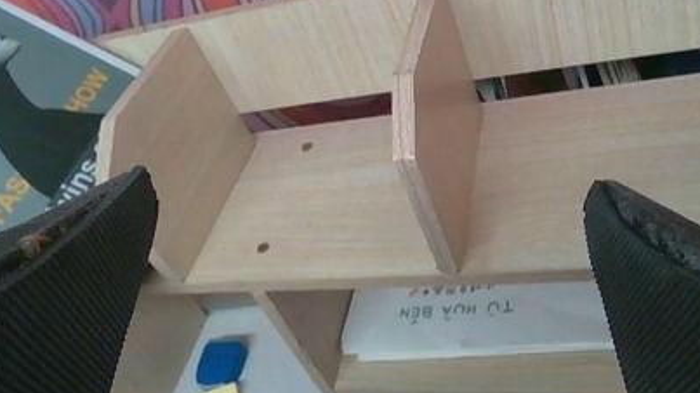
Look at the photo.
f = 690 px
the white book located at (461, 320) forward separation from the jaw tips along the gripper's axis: 11.5 centimetres
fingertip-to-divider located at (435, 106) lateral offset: right 3.1 centimetres
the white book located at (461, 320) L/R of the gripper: right
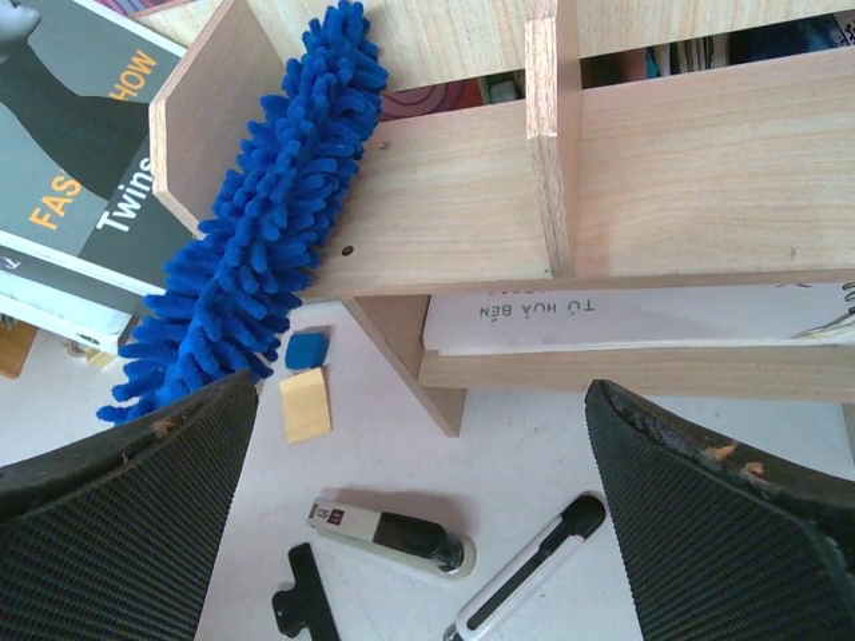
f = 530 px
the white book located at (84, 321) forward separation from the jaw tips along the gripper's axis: 11.5 centimetres
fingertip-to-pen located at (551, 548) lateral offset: right 10.1 centimetres
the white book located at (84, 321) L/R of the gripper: left
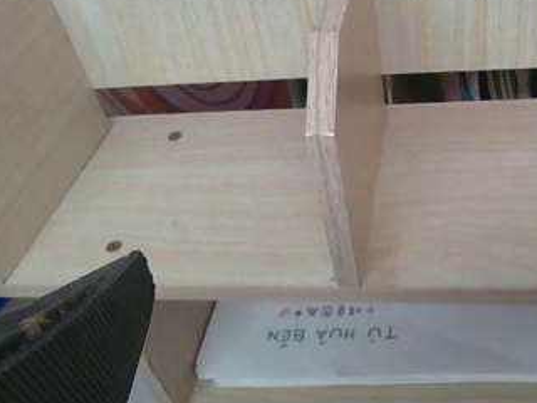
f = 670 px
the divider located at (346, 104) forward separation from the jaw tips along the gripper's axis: 12.4 centimetres
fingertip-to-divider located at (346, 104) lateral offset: left 0.8 centimetres
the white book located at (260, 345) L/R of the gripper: left
